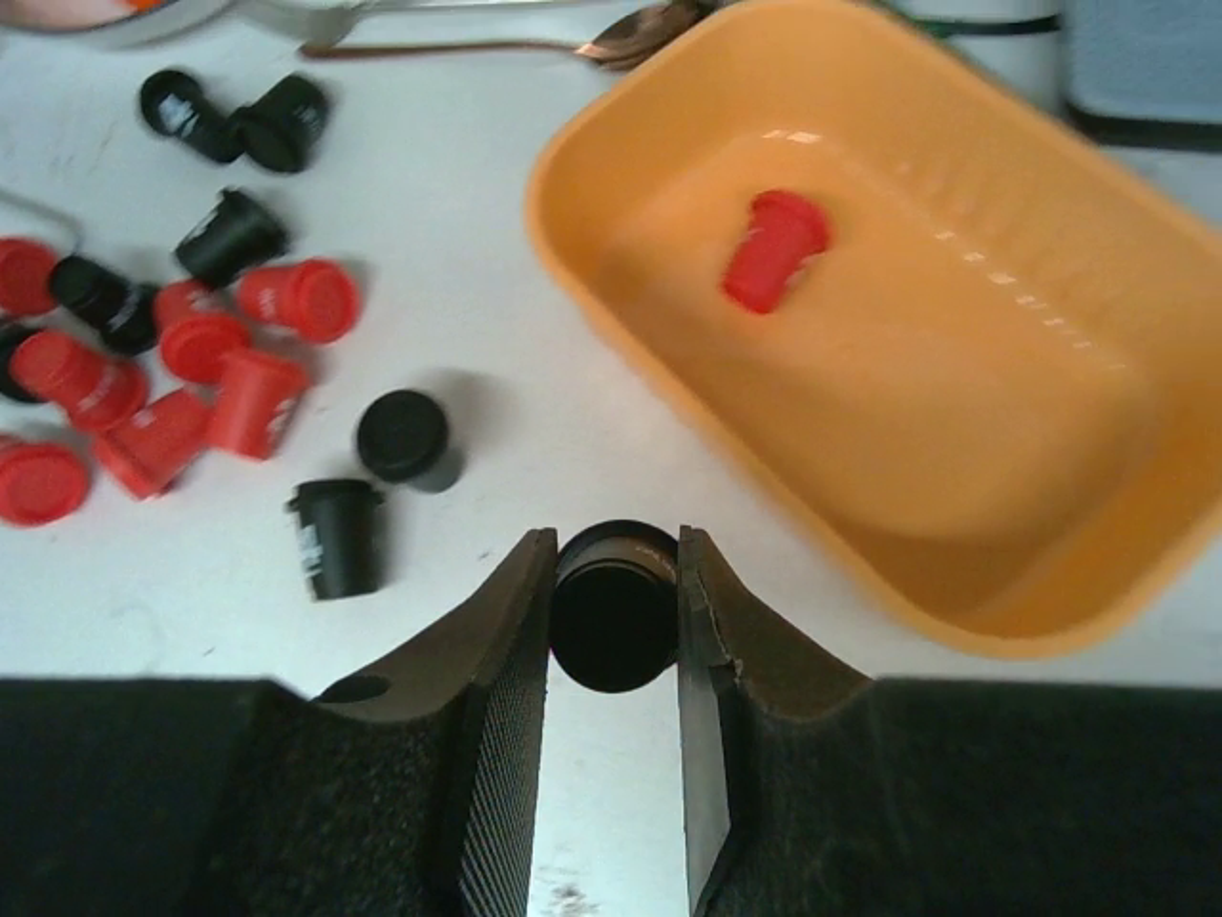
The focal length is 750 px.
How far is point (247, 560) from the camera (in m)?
0.306
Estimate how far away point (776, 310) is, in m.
0.313
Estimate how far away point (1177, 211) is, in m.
0.239
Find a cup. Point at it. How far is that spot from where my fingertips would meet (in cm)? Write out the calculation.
Where the fingertips would meet: at (588, 554), depth ≈ 14.9 cm
Cup: at (260, 383), depth ≈ 30.1 cm
Forward = object depth - fingertip depth = 30.1 - 14.9 = 15.2 cm
Right of the fingertips ≈ -13.8 cm
Down from the fingertips ≈ -5.0 cm
Straight-line distance = √(forward² + right² + down²) = √(15.2² + (-13.8)² + (-5.0)²) = 21.1 cm
